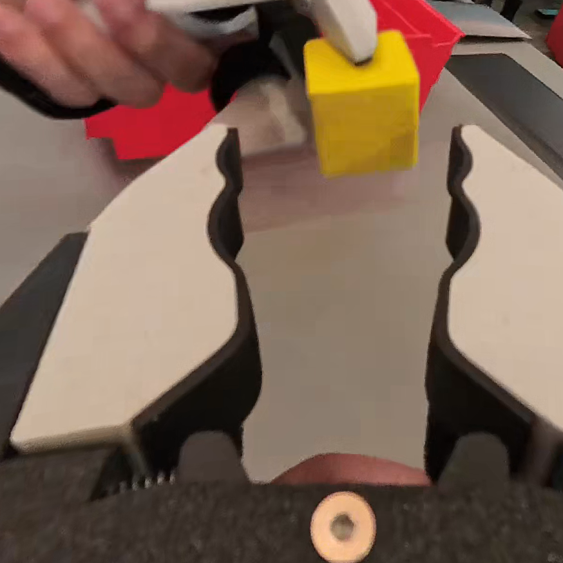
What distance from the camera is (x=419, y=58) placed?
38.9 cm

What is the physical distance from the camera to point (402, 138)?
5.49 inches

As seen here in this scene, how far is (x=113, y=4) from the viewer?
17.6cm

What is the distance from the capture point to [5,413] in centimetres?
7.2

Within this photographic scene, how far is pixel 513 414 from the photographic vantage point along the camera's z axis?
2.60 inches

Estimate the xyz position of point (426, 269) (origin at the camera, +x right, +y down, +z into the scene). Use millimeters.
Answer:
(103, -11, 359)

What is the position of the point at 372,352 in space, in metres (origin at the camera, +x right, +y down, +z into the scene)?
(0.055, 0.038, 0.316)

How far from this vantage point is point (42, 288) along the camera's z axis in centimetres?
8.7

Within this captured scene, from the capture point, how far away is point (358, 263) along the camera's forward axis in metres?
0.357

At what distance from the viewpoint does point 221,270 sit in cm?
8.6

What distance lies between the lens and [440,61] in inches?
15.86
